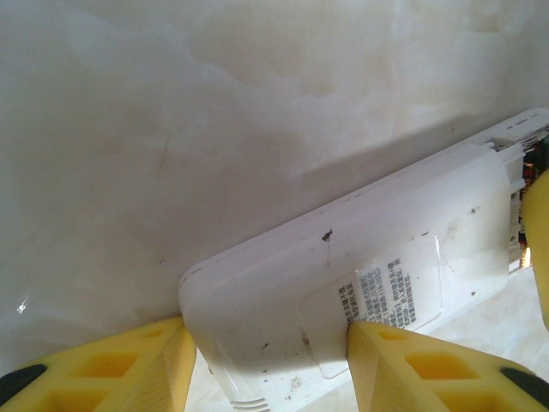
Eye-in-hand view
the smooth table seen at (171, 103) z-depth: 73 millimeters
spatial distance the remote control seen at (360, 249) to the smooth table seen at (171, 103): 55 millimeters
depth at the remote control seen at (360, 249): 82 millimeters
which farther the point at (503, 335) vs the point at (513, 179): the point at (503, 335)
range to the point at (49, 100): 65 millimeters
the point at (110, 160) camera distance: 72 millimeters
